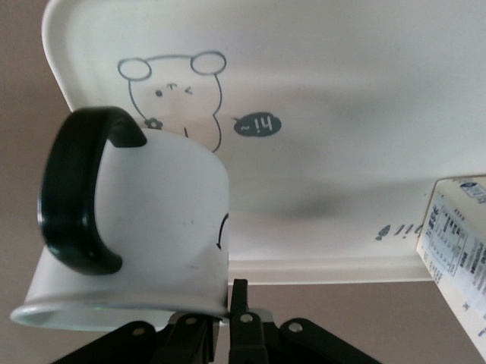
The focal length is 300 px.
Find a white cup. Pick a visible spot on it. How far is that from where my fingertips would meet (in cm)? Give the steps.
Where the fingertips would meet: at (226, 296), depth ≈ 16.4 cm
White cup: at (159, 220), depth ≈ 12.6 cm
Forward = object depth - fingertip depth = 12.6 - 16.4 = -3.8 cm
Right of the fingertips ≈ -2.6 cm
Down from the fingertips ≈ -4.7 cm
Total distance = √(forward² + right² + down²) = √((-3.8)² + (-2.6)² + (-4.7)²) = 6.6 cm
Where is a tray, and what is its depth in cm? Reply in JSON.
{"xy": [342, 91], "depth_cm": 16.1}
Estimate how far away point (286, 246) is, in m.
0.24
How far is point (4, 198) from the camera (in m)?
0.22
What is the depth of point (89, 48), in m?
0.15
